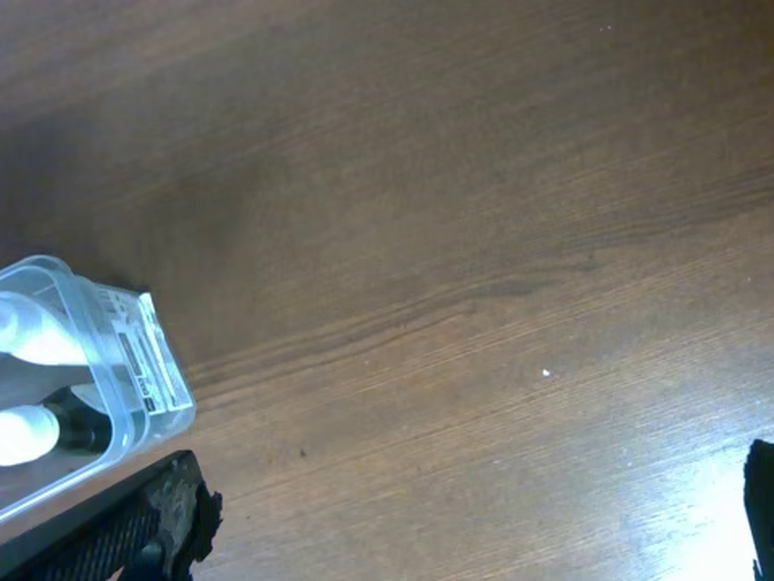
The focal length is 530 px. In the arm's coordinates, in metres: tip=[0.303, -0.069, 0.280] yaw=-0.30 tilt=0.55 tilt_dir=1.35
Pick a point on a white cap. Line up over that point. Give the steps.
White cap: pixel (18, 433)
Spot straight below the gripper: (472, 385)
Gap right in the picture ≈ -0.245 m
Gap up in the picture ≈ -0.022 m
Picture right, in the arm's axes = (cos(yaw), sin(yaw)) = (cos(-0.30), sin(-0.30)) = (0.955, -0.296)
Picture up, in the arm's axes = (-sin(yaw), cos(yaw)) = (0.296, 0.955)
Move = gap right * picture right + gap up * picture up = -0.245 * (0.955, -0.296) + (-0.022) * (0.296, 0.955) = (-0.240, 0.052) m
New position = tip + move = (0.303, -0.069) + (-0.240, 0.052) = (0.063, -0.017) m
Length of the move = sqrt((-0.240)^2 + 0.052^2) = 0.246 m
Already lined up (within 0.02 m)? 0.246 >= 0.02, so no
